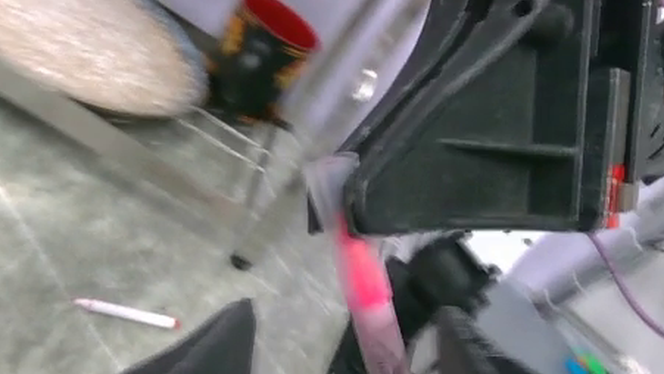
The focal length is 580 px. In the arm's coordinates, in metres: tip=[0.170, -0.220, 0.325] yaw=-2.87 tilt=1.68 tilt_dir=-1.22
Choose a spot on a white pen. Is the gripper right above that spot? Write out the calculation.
White pen: at (97, 307)
Going straight down, the gripper lands at: (346, 316)
Error right in the picture ~ -0.038 m
Error up in the picture ~ 0.196 m
Picture right, in the arm's axes = (cos(yaw), sin(yaw)) = (cos(-2.87), sin(-2.87)) = (-0.963, -0.268)
Picture up, in the arm's axes = (-sin(yaw), cos(yaw)) = (0.268, -0.963)
Move = error right * picture right + error up * picture up = -0.038 * (-0.963, -0.268) + 0.196 * (0.268, -0.963) = (0.089, -0.179) m
Target = tip + move = (0.170, -0.220) + (0.089, -0.179) = (0.259, -0.399) m
Distance to move = sqrt(0.089**2 + (-0.179)**2) = 0.200 m
Lined up (within 0.02 m)? 0.200 >= 0.02, so no
